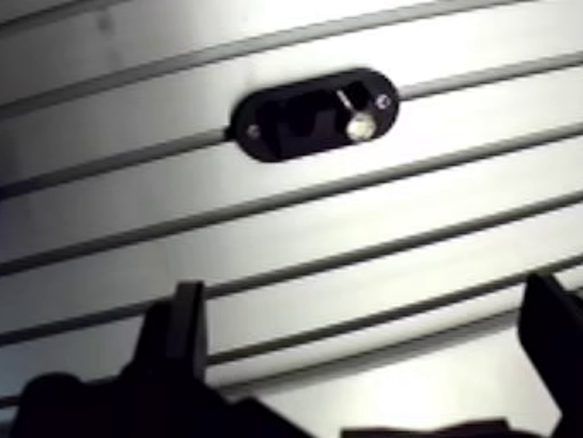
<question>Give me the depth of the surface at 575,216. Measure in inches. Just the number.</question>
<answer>18.0</answer>
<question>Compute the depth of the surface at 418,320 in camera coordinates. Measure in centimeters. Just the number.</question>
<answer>46.1</answer>
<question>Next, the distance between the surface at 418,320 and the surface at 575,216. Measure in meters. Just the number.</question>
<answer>0.142</answer>
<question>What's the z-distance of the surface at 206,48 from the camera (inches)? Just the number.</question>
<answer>15.2</answer>
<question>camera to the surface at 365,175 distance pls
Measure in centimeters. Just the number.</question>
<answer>42.9</answer>
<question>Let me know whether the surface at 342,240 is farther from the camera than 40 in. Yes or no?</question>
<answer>no</answer>
